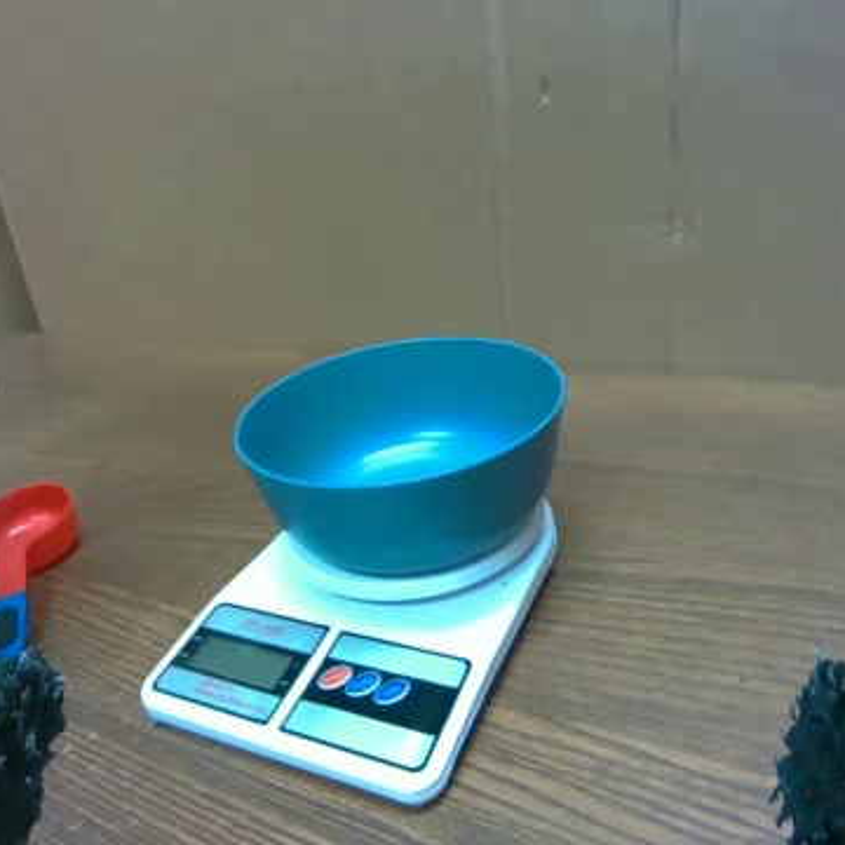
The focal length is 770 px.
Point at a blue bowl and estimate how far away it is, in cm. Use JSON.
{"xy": [400, 437], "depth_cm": 46.7}
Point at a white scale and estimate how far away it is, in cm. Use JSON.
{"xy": [332, 667], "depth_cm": 34.1}
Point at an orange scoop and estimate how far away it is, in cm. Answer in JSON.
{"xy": [24, 526], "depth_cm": 49.9}
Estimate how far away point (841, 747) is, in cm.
9.0
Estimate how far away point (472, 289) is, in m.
0.686
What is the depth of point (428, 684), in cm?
32.4
